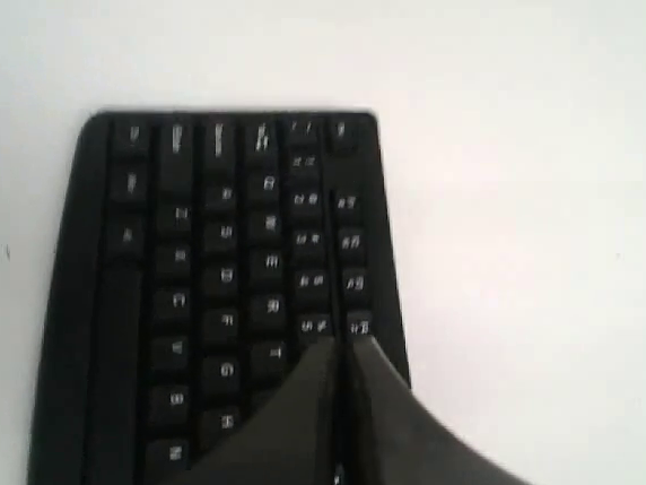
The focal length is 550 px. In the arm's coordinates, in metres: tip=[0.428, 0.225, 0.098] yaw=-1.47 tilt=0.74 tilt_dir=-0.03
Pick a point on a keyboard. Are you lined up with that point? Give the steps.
Keyboard: pixel (224, 243)
Spot straight below the gripper: (296, 434)
Gap right in the picture ~ -0.036 m
Gap up in the picture ~ 0.076 m
Picture right, in the arm's axes = (cos(yaw), sin(yaw)) = (cos(-1.47), sin(-1.47)) = (0.101, -0.995)
Picture up, in the arm's axes = (-sin(yaw), cos(yaw)) = (0.995, 0.101)
Move = gap right * picture right + gap up * picture up = -0.036 * (0.101, -0.995) + 0.076 * (0.995, 0.101) = (0.072, 0.043) m
Target = tip + move = (0.428, 0.225) + (0.072, 0.043) = (0.500, 0.268) m
Distance to move = sqrt(0.072**2 + 0.043**2) = 0.084 m
Lined up (within 0.02 m)? 0.084 >= 0.02, so no
